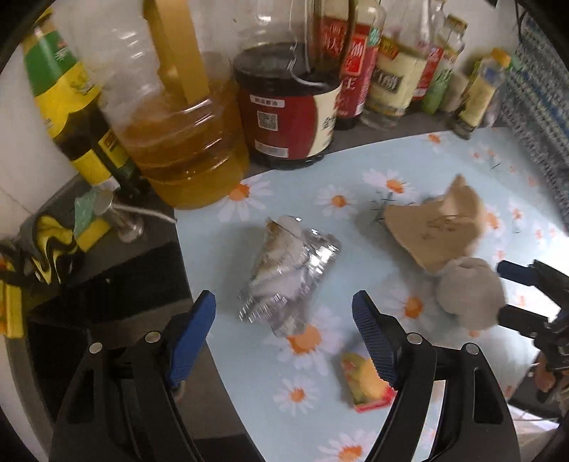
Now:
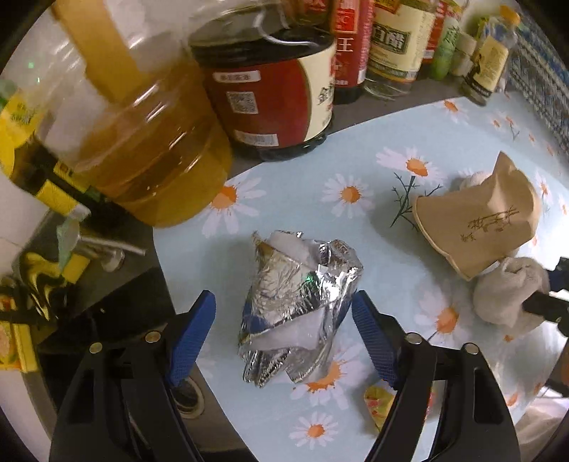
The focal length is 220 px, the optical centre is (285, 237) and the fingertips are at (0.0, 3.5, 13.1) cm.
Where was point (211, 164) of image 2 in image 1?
[232, 165]
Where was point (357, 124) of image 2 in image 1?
[351, 148]
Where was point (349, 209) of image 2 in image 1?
[336, 212]
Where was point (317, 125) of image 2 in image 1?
[318, 146]
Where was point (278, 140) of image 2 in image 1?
[288, 153]
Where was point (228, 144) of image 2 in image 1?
[247, 151]
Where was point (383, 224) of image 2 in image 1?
[362, 226]
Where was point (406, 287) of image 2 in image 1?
[379, 278]
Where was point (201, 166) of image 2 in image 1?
[225, 165]
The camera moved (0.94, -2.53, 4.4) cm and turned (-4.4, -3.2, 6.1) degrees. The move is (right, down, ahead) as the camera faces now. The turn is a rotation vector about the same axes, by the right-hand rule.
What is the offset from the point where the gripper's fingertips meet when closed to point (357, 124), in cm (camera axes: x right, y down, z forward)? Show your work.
In image 1: (351, 148)
Lens distortion: too large to triangulate
Depth ≈ 18.7 cm
Right of the camera ≈ 7.0 cm
Down from the camera ≈ -11.1 cm
Offset = (right, down, depth) − fingertips = (7.0, -11.1, 18.7) − (0.0, 3.5, 13.1) = (7.0, -14.6, 5.6) cm
Between the fingers? no
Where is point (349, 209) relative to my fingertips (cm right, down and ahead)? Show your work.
In image 1: (336, 212)
Lens distortion: small
Corrected for the turn = (336, 212) rotated by (4.4, 3.2, -6.1) degrees = (346, 188)
Shift in y = 188 − 209 = -21 px
Pixels from centre = 188 − 237 = -49 px
Depth = (focal length × move down − pixels from centre × move ahead) ÷ shift = (220 × (-2.53) − (-49) × 4.4) ÷ (-21) = (-556.6 − (-215.6)) ÷ (-21) = -341 ÷ (-21) = 16.2 cm
Right of the camera = (x − centre x) × depth ÷ focal length = (349 − 285) × 16.2 ÷ 220 = 4.7 cm
Down from the camera = (y − centre y) × depth ÷ focal length = (209 − 237) × 16.2 ÷ 220 = -2.1 cm
Offset = (right, down, depth) − fingertips = (4.7, -2.1, 16.2) − (0.0, 3.5, 13.1) = (4.7, -5.6, 3.1) cm
Between the fingers? no
